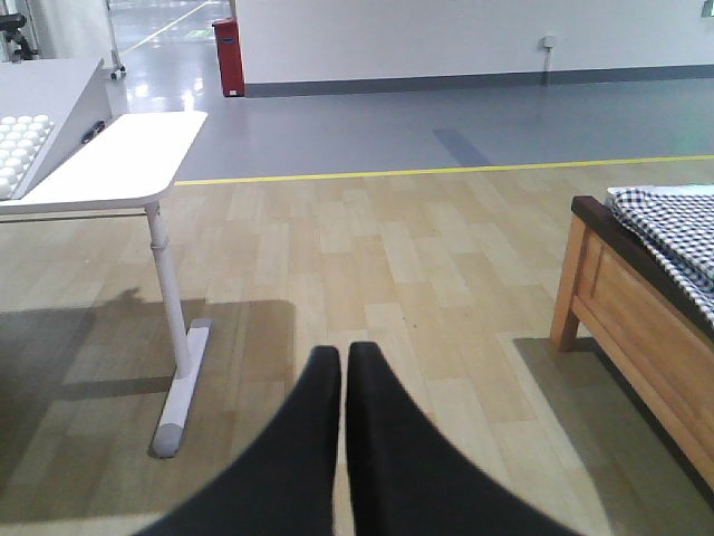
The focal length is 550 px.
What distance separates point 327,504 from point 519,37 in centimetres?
489.3

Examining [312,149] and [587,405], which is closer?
[587,405]

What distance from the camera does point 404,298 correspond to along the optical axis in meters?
1.816

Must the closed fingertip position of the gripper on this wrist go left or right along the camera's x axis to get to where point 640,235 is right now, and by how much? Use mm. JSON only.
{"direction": "right", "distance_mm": 624}

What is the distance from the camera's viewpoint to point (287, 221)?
2367mm

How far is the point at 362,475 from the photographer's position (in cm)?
8.4

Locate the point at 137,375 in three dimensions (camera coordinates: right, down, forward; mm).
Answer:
(-564, 356, 1504)

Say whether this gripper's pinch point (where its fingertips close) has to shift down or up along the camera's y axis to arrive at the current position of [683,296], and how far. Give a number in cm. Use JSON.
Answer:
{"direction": "down", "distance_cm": 6.5}

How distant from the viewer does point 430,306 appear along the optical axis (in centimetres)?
177.2

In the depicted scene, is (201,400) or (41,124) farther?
(201,400)

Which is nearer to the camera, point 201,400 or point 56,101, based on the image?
point 56,101

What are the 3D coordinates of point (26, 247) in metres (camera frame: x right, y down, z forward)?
(-1.257, 0.011, 2.188)

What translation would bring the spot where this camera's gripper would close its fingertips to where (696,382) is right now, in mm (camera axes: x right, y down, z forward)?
(652, 227, 917)

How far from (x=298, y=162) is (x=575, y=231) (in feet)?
6.199

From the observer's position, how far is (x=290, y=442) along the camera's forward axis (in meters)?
0.079

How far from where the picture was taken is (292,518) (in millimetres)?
60

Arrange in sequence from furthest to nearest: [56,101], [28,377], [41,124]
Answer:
1. [28,377]
2. [56,101]
3. [41,124]

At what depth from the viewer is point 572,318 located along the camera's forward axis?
1.516m

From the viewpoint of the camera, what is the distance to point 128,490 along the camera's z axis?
1182 millimetres

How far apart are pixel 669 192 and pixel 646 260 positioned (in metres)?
0.255

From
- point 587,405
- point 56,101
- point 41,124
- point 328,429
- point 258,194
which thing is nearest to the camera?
point 328,429

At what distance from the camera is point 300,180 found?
279.5cm

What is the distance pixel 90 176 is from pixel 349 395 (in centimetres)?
105.4

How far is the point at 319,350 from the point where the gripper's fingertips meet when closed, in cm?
1.3

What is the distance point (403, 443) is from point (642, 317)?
1.273 m

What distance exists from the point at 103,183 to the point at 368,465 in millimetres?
1035

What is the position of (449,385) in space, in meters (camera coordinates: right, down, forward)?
(0.270, 0.370, 1.449)
